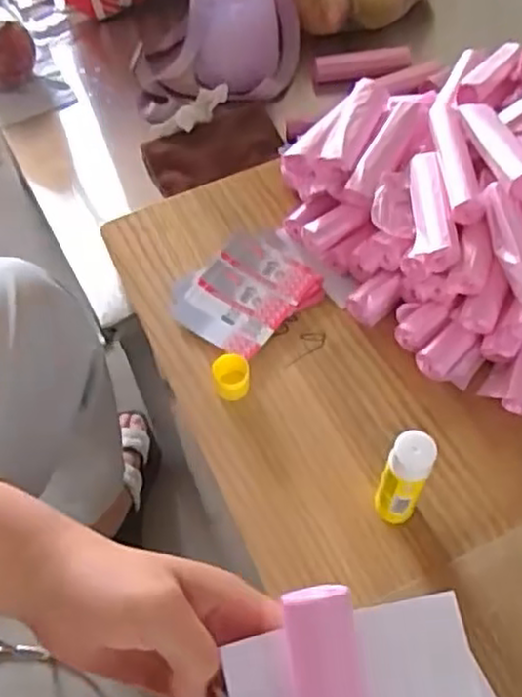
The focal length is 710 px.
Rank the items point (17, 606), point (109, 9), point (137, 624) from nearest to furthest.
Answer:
point (137, 624)
point (17, 606)
point (109, 9)

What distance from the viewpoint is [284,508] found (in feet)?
1.86

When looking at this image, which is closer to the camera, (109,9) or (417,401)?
(417,401)

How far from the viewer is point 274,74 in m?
0.88

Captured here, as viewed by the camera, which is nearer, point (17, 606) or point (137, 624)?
point (137, 624)

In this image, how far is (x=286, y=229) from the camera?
0.69 meters

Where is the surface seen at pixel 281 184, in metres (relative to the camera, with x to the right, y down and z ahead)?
(0.022, -0.167, 0.717)

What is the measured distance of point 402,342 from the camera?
0.60m

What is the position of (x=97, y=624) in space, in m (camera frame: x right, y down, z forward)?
(-0.071, 0.119, 0.311)

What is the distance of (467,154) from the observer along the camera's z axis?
646 millimetres

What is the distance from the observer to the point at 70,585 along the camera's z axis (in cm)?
31.8

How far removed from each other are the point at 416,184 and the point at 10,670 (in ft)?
2.67

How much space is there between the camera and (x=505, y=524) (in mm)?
542

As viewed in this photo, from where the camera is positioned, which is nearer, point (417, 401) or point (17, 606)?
point (17, 606)

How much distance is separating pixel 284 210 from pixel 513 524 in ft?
1.20

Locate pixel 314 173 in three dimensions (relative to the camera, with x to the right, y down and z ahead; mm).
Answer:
(51, -163, 655)

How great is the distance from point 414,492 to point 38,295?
399 mm

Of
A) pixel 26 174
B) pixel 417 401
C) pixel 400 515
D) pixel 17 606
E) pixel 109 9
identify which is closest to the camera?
pixel 17 606

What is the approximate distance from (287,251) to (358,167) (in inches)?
4.01

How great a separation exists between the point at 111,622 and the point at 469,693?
159mm

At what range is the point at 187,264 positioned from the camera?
68.7cm

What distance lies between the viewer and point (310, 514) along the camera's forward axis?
56.3 centimetres

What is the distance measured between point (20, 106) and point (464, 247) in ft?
2.06
